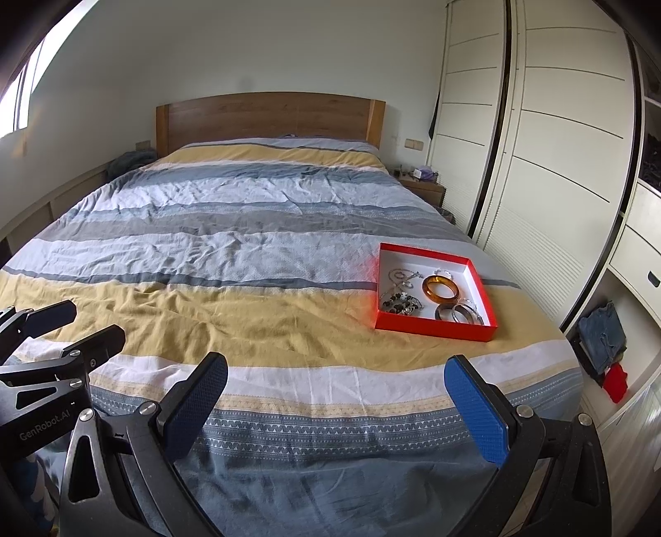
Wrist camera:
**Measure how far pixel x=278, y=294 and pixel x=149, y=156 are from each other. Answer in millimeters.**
2048 mm

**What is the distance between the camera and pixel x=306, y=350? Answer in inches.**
12.8 in

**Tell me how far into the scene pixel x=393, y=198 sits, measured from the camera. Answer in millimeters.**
943 mm

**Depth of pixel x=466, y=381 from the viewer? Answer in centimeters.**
8.8 cm

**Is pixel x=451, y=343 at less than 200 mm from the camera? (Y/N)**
N

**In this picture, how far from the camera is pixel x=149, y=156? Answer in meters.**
1.460 m

